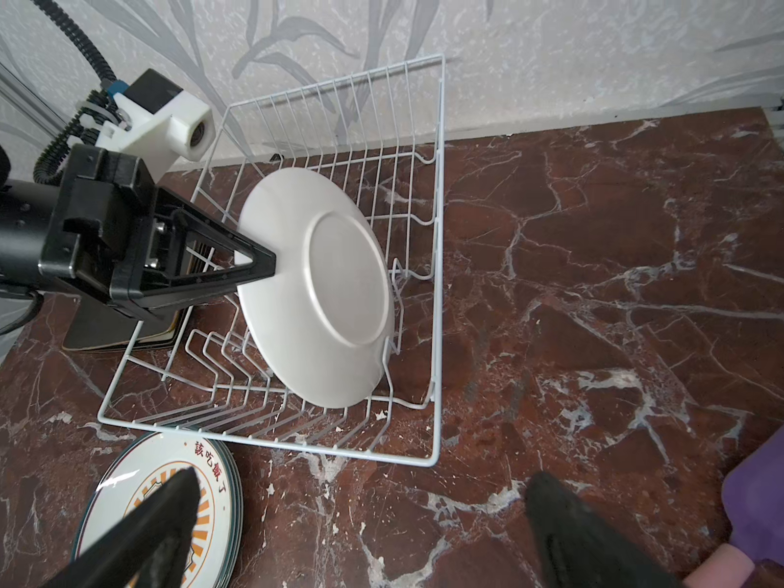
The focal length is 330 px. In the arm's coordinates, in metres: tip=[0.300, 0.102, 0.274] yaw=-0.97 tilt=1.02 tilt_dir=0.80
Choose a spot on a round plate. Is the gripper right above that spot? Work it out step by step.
Round plate: pixel (321, 300)
Where the gripper would land: (438, 494)
Gap right in the image ≈ -0.064 m
Gap up in the image ≈ 0.128 m
Image right, in the arm's axes = (cos(yaw), sin(yaw)) = (cos(-0.97), sin(-0.97)) = (0.565, -0.825)
Image up, in the arm's axes = (-sin(yaw), cos(yaw)) = (0.825, 0.565)
Move = gap right * image right + gap up * image up = -0.064 * (0.565, -0.825) + 0.128 * (0.825, 0.565) = (0.069, 0.125) m
Target = tip + move = (0.300, 0.102) + (0.069, 0.125) = (0.369, 0.227) m
Distance to move = sqrt(0.069^2 + 0.125^2) = 0.143 m
Lined up (within 0.02 m)? 0.143 >= 0.02, so no
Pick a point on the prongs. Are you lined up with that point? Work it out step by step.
Prongs: pixel (206, 351)
Where the gripper would land: (438, 494)
Gap right in the image ≈ -0.303 m
Gap up in the image ≈ 0.170 m
Image right, in the arm's axes = (cos(yaw), sin(yaw)) = (cos(-0.97), sin(-0.97)) = (0.565, -0.825)
Image up, in the arm's axes = (-sin(yaw), cos(yaw)) = (0.825, 0.565)
Move = gap right * image right + gap up * image up = -0.303 * (0.565, -0.825) + 0.170 * (0.825, 0.565) = (-0.031, 0.346) m
Target = tip + move = (0.300, 0.102) + (-0.031, 0.346) = (0.269, 0.448) m
Distance to move = sqrt((-0.031)^2 + 0.346^2) = 0.347 m
Lined up (within 0.02 m)? 0.347 >= 0.02, so no
